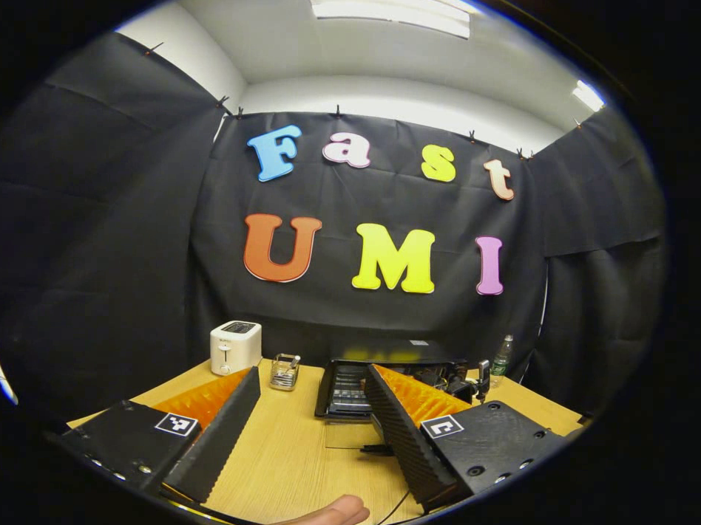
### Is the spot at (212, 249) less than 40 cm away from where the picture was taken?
No.

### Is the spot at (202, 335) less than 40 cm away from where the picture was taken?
No.

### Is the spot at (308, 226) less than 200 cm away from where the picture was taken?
Yes.

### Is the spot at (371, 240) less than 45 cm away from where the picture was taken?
No.

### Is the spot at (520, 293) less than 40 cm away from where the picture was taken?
No.

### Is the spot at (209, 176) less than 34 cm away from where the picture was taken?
No.

